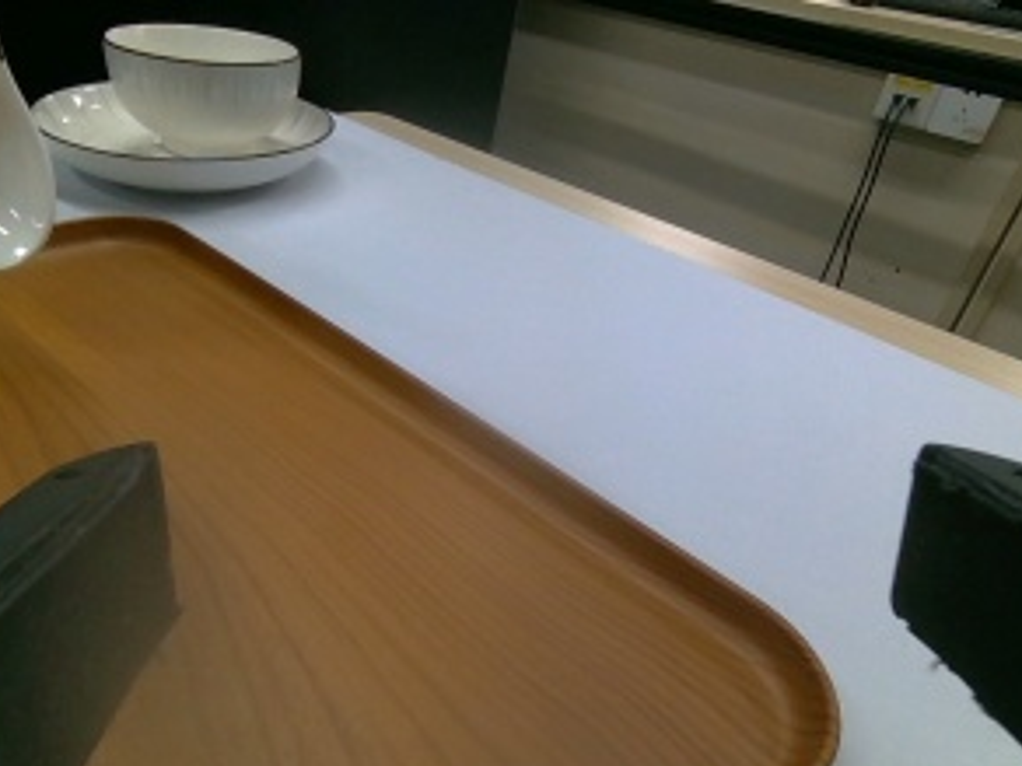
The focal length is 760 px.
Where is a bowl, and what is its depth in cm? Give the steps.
Position in the image: (204, 78)
Edge pixels: (113, 89), (295, 89)
Size in pixels = 295 - 113 = 182 px
Real size ≈ 10.3 cm
Distance from the camera = focal length × real size / size in pixels = 760 × 10.3 / 182 = 43.0 cm
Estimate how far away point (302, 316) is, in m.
0.321
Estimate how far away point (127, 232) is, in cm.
37.7
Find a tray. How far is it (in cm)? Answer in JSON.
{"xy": [453, 666], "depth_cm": 19.5}
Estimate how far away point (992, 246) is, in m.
1.222
